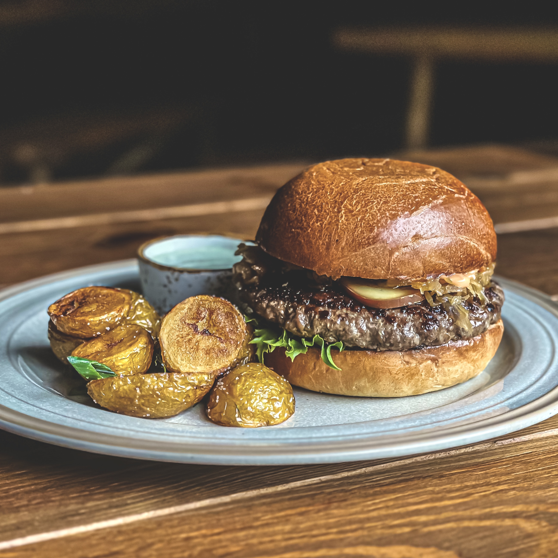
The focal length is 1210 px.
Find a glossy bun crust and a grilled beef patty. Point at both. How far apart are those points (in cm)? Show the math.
Glossy bun crust: pixel (378, 222), depth ≈ 50.4 cm
Grilled beef patty: pixel (351, 316), depth ≈ 51.0 cm
Gap in the image plane ≈ 4.1 cm
Depth gap = 51.0 - 50.4 = 0.6 cm
Straight-line distance = √(gap in the image plane² + depth gap²) = √(4.1² + 0.6²) = 4.1 cm
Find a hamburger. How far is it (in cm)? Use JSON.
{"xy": [372, 279], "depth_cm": 52.3}
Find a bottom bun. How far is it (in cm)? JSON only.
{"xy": [390, 368], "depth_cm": 50.1}
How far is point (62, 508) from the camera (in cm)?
42.0
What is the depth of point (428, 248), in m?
0.508
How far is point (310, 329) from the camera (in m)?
0.511
